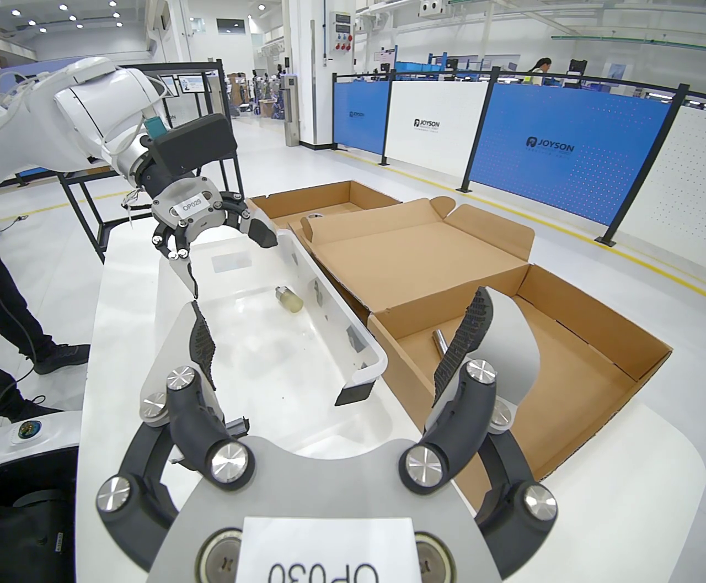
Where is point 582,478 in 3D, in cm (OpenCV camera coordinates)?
(24.2, 19.5, 23.9)

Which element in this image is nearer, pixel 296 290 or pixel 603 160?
pixel 296 290

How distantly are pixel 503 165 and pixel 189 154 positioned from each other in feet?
10.91

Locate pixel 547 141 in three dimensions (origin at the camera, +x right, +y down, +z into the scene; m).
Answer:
(1.944, -1.343, 2.330)

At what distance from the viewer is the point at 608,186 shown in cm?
210.3

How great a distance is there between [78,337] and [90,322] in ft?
0.32

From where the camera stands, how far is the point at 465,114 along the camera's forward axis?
2788 mm

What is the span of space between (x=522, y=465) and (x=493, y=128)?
11.315ft

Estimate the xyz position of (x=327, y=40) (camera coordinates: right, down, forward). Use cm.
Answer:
(-20.4, -356.9, 369.1)

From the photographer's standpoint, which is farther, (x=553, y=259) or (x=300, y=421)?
(x=553, y=259)

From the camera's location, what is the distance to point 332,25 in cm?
363.8

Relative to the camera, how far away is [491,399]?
7.1 centimetres

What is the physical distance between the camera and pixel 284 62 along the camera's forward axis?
4.10m

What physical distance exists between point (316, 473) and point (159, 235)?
12.40 inches

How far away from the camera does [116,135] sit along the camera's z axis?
0.28 metres

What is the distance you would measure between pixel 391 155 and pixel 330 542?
13.581 feet

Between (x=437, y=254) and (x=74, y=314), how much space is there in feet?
5.89

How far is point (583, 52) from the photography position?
285.0cm

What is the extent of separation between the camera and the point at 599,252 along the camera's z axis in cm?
200.9

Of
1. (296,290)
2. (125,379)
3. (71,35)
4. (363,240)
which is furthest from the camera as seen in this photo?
(71,35)

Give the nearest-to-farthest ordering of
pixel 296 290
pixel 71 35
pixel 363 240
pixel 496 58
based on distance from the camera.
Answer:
1. pixel 296 290
2. pixel 363 240
3. pixel 496 58
4. pixel 71 35

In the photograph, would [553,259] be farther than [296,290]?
Yes

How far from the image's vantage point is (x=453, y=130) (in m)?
2.94
